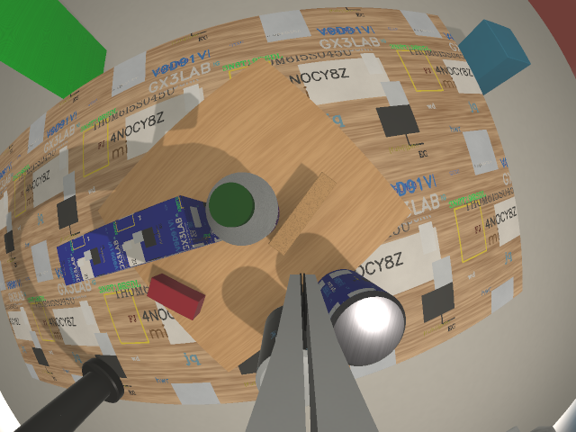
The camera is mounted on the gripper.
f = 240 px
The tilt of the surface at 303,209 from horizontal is 0 degrees.
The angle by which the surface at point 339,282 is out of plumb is 0 degrees.
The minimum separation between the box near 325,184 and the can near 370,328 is 0.057 meters.
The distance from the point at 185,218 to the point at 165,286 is 0.140 meters.
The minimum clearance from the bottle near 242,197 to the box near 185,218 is 0.007 meters.
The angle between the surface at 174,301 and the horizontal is 0 degrees.
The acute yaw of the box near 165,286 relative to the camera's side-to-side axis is 22 degrees.
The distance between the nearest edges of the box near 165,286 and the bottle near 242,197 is 0.091 meters.
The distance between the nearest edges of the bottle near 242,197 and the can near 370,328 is 0.082 meters.
